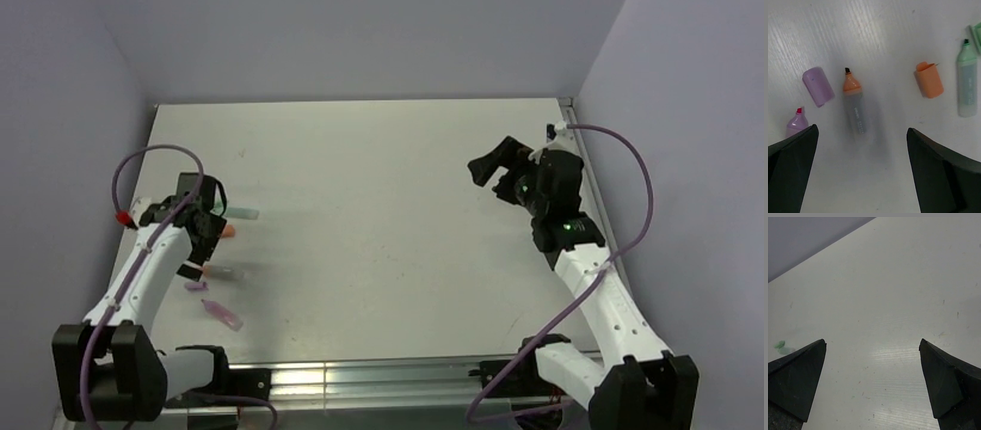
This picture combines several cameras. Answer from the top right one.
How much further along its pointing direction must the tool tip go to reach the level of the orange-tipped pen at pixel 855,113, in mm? 57 millimeters
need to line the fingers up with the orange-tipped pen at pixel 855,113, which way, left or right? Left
